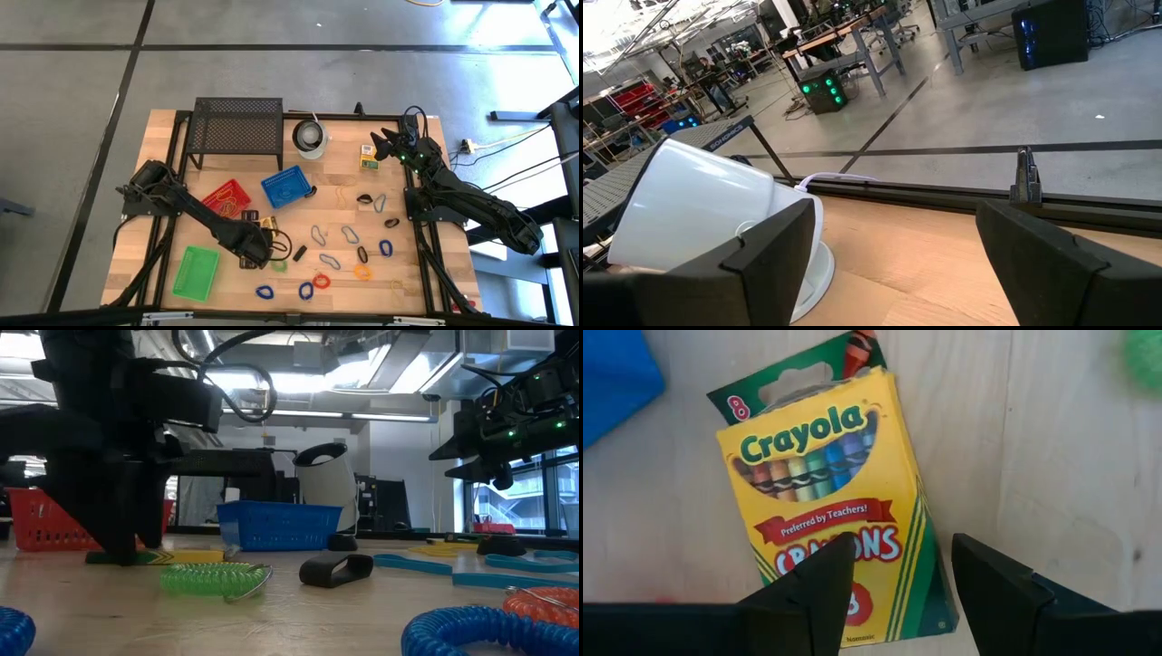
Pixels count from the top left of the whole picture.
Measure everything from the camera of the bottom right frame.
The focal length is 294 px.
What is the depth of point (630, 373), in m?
0.12
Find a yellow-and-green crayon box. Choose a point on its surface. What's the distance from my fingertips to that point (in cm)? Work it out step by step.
Where the fingertips would meet: pixel (901, 547), depth: about 11.0 cm
Yellow-and-green crayon box: pixel (828, 502), depth: about 10.6 cm
Ahead = object depth - fingertip depth = 10.6 - 11.0 = -0.4 cm
Right of the fingertips: about -2.7 cm
Down from the fingertips: about -1.7 cm
Straight-line distance = sqrt(ahead^2 + right^2 + down^2) = sqrt((-0.4)^2 + (-2.7)^2 + (-1.7)^2) = 3.2 cm
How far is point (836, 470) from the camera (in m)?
0.10
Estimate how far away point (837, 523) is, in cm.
10.6
